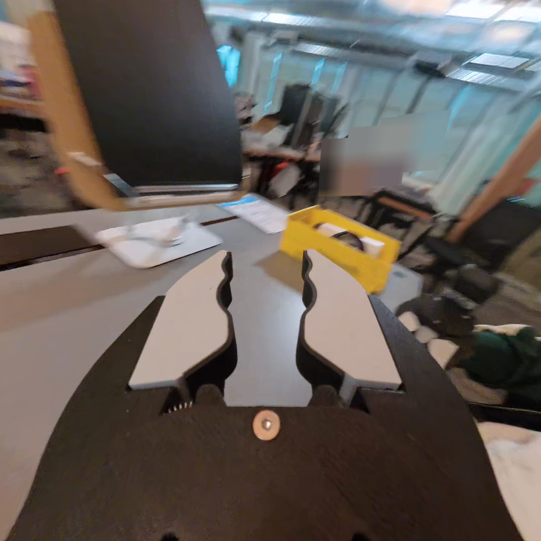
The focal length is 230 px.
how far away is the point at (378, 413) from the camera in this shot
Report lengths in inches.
2.2in
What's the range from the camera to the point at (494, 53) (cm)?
347.6cm
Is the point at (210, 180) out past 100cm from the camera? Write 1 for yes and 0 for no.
0
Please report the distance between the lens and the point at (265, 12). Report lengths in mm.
4794mm
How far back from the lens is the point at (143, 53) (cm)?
34.8cm
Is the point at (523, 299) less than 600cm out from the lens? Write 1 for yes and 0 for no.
1
